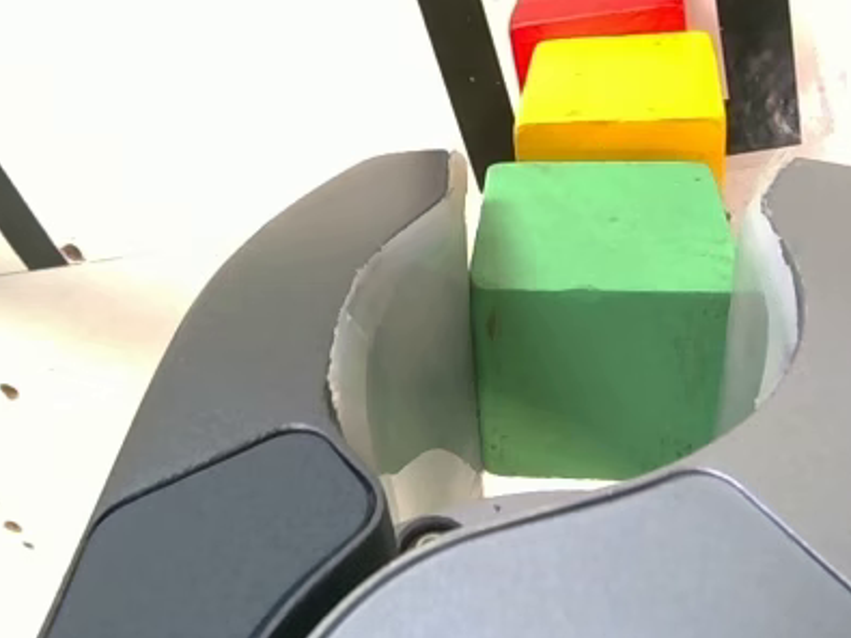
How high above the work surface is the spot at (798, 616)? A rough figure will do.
about 19 centimeters
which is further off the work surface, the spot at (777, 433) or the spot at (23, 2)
the spot at (777, 433)
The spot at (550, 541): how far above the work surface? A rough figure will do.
about 19 centimeters
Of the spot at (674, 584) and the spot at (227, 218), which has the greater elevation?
the spot at (674, 584)
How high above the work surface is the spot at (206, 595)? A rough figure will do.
about 19 centimeters
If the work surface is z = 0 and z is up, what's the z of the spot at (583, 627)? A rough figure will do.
about 19 centimeters
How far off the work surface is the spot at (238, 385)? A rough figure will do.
about 17 centimeters
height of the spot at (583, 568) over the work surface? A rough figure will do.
about 19 centimeters
